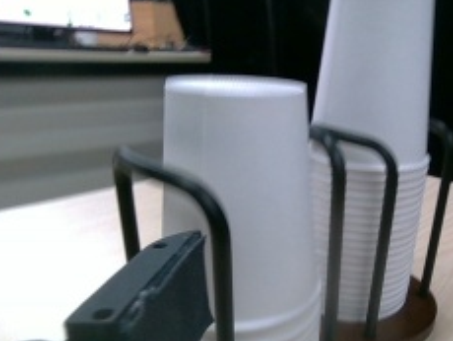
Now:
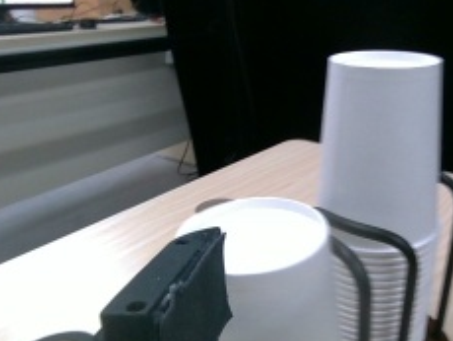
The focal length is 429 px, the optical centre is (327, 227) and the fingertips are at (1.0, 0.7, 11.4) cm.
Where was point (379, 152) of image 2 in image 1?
[372, 66]
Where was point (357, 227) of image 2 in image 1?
[346, 133]
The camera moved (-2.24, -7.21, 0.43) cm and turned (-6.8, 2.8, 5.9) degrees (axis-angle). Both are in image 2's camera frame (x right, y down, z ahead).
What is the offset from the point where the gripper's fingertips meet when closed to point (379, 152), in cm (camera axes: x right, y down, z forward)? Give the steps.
Match in image 1: (372, 66)
Lens distortion: small
Without the rotation = (372, 66) rotated by (6.8, -2.8, -5.9) degrees = (332, 3)
Disparity in y = 3 − 152 = -149 px
Pixels from centre = 3 − 227 = -224 px
Depth = (focal length × move down − pixels from centre × move ahead) / disparity = (429 × (-7.21) − (-224) × 0.43) / (-149) = (-3093.09 − (-96.32)) / (-149) = -2996.77 / (-149) = 20.1 cm
Right of the camera = (x − centre x) × depth / focal length = (379 − 327) × 20.1 / 429 = 2.4 cm
Down from the camera = (y − centre y) × depth / focal length = (152 − 227) × 20.1 / 429 = -3.5 cm
Offset = (right, down, depth) − fingertips = (2.4, -3.5, 20.1) − (1.0, 0.7, 11.4) = (1.4, -4.2, 8.7) cm
Between the fingers? no
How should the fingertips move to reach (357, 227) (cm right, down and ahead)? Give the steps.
Match in image 1: (346, 133)
Lens distortion: small
Without the rotation = (346, 133) rotated by (6.8, -2.8, -5.9) degrees = (313, 78)
Disparity in y = 78 − 227 = -149 px
Pixels from centre = 78 − 227 = -149 px
Depth = (focal length × move down − pixels from centre × move ahead) / disparity = (429 × (-7.21) − (-149) × 0.43) / (-149) = (-3093.09 − (-64.07)) / (-149) = -3029.02 / (-149) = 20.3 cm
Right of the camera = (x − centre x) × depth / focal length = (357 − 327) × 20.3 / 429 = 1.4 cm
Down from the camera = (y − centre y) × depth / focal length = (227 − 227) × 20.3 / 429 = 0.0 cm
Offset = (right, down, depth) − fingertips = (1.4, 0.0, 20.3) − (1.0, 0.7, 11.4) = (0.4, -0.7, 8.9) cm
Between the fingers? no
